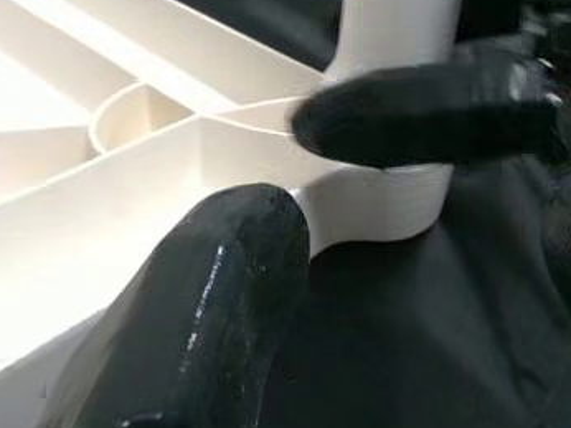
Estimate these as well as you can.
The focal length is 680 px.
point (x=373, y=154) or point (x=212, y=341) nearer to camera
Answer:
point (x=212, y=341)
How far is point (x=378, y=202) from me, looking through this camera? Use inches. Round it. Digits only.
Answer:
8
what is distance between point (x=132, y=316) and point (x=373, y=154)
Use inches. Round it. Digits only.
Answer:
4
Identify whichever of point (x=132, y=316) and point (x=164, y=109) lies farther from the camera.
Answer:
point (x=164, y=109)
